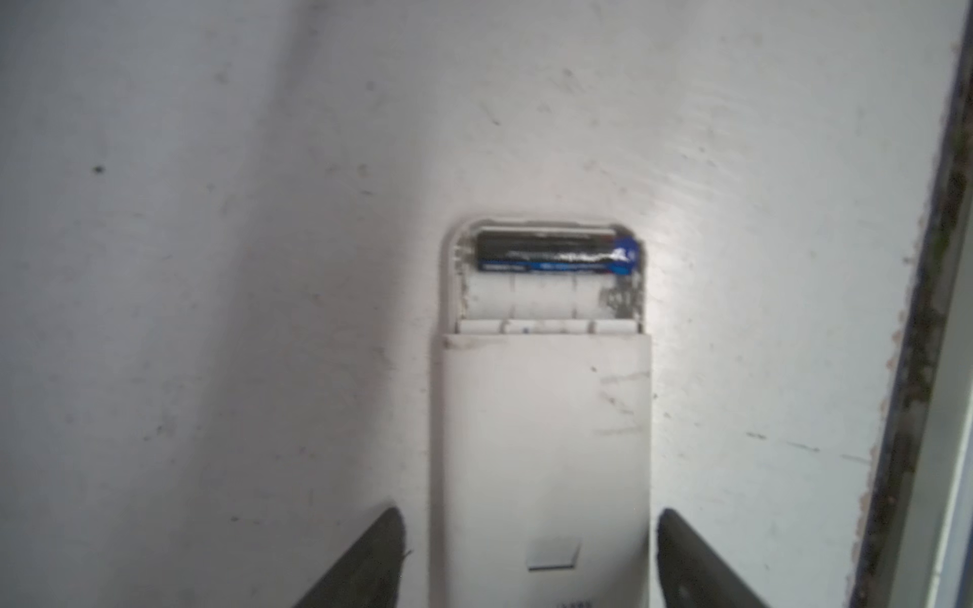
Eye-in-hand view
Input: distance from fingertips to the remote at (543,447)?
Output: 2.6 cm.
